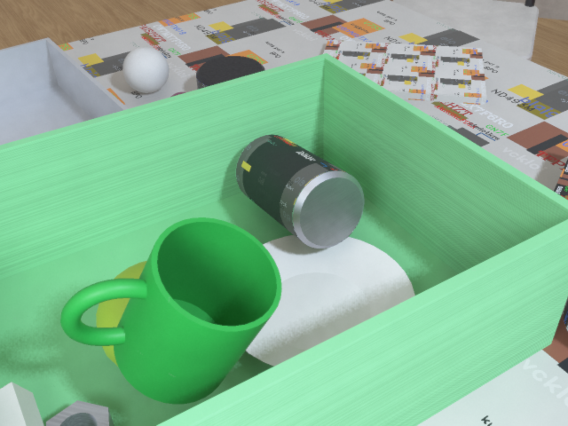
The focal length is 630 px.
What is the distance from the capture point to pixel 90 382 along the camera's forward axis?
0.447m

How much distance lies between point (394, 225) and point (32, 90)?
0.509 m

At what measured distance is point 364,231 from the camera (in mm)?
571

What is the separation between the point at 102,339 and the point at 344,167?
1.132ft

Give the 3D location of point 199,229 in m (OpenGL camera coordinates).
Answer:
(-0.047, -0.009, -0.351)

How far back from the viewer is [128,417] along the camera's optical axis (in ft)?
1.391

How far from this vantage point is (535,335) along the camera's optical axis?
0.442 m

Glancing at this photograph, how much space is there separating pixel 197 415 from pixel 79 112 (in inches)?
22.09

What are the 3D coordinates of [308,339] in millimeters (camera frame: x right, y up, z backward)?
(18, -94, -468)

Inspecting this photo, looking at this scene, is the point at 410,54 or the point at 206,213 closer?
the point at 206,213

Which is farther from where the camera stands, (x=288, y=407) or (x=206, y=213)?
(x=206, y=213)

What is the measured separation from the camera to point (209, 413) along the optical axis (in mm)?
289

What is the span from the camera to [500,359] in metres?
0.432

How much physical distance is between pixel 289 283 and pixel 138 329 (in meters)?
0.201

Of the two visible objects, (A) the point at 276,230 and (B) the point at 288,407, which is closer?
(B) the point at 288,407

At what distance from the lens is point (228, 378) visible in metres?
0.447

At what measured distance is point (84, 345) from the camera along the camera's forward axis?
0.475 meters

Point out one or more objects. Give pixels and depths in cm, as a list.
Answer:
- book (417, 69): 81.4 cm
- can (300, 191): 48.4 cm
- mug (202, 285): 39.0 cm
- ball (145, 69): 76.6 cm
